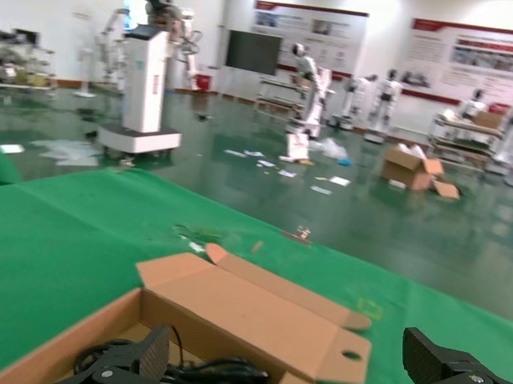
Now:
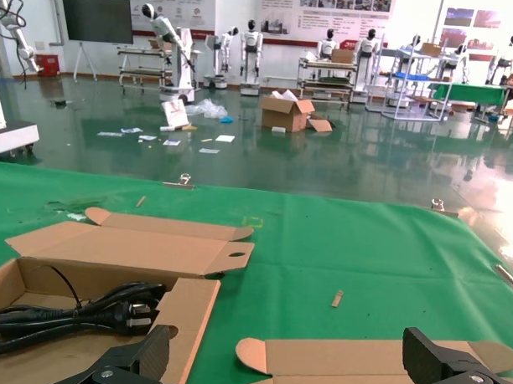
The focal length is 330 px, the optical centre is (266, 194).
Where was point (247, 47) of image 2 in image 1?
[383, 94]
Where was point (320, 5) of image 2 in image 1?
[473, 63]
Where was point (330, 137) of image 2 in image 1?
[453, 204]
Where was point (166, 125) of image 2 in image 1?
[285, 155]
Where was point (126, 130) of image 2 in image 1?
[249, 153]
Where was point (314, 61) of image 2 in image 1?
[453, 120]
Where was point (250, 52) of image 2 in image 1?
[384, 100]
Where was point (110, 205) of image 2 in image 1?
[228, 243]
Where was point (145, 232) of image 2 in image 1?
[256, 286]
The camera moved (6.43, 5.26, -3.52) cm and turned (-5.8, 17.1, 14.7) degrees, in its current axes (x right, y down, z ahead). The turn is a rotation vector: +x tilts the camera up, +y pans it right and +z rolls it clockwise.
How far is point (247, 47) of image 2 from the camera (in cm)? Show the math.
Match in image 1: (383, 94)
Lens distortion: small
Corrected for the turn = (383, 94) rotated by (5.8, -17.1, -14.7) degrees = (251, 48)
Shift in x = 251 - 247 = 4 px, too small to triangulate
Depth by eye ≈ 555.9 cm
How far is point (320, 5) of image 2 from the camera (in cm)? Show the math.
Match in image 1: (473, 63)
Lens distortion: small
Corrected for the turn = (473, 63) rotated by (5.8, -17.1, -14.7) degrees = (322, 6)
Shift in x = 322 - 320 = 2 px, too small to triangulate
Depth by eye ≈ 538.7 cm
